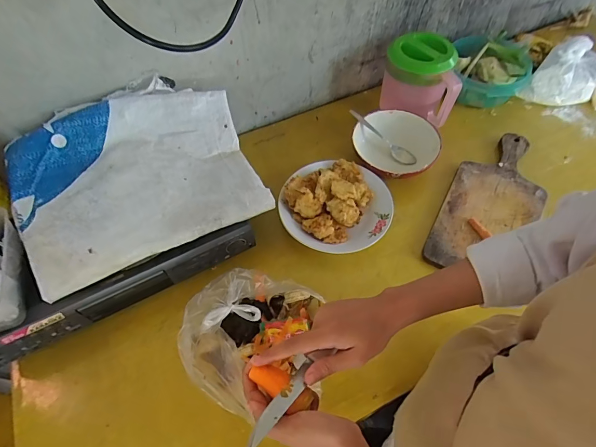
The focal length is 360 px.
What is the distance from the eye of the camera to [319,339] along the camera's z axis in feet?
1.140

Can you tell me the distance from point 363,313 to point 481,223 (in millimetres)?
394

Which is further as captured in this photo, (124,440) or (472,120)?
(472,120)

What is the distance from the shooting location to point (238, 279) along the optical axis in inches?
20.91

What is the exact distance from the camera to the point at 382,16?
2.436ft

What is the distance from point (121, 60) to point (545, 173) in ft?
2.650

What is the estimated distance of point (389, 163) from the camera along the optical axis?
74.0 centimetres

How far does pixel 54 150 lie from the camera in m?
0.543

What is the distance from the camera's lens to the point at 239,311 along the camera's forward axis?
1.679 ft

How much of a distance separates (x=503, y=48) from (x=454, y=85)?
269 mm

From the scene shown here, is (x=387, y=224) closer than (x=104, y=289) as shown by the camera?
No

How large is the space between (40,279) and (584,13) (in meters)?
1.391

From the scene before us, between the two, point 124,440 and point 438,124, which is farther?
point 438,124

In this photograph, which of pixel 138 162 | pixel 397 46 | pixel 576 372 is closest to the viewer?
pixel 576 372

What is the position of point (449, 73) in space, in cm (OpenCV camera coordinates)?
(29.6, -29.4, 69.8)

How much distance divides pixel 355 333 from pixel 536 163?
611 millimetres

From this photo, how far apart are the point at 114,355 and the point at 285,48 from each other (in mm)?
621

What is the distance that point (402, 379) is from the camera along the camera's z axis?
0.522 meters

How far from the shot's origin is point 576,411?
0.202m

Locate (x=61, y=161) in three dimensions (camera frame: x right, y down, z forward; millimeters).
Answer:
(-361, -95, 544)

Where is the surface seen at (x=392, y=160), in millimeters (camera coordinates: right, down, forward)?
(196, -131, 741)

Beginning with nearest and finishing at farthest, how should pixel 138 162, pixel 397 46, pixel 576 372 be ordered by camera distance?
pixel 576 372 → pixel 138 162 → pixel 397 46

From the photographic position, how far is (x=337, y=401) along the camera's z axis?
20.14 inches
